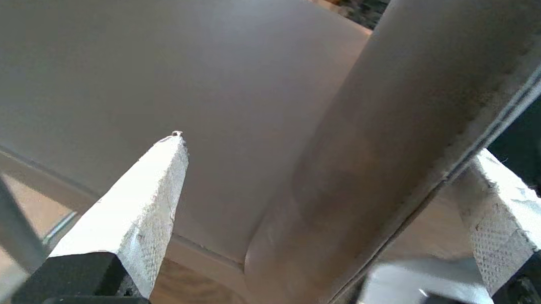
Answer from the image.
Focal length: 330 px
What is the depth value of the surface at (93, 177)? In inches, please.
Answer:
About 9.4 inches from the camera.
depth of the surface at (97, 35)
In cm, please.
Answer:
Maybe 35.6 centimeters.
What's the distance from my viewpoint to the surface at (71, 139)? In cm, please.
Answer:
About 25.7 centimeters from the camera.
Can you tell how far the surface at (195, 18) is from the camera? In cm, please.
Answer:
41.4 centimeters from the camera.
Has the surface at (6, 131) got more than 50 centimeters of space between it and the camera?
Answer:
no
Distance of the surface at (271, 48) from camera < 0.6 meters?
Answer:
yes
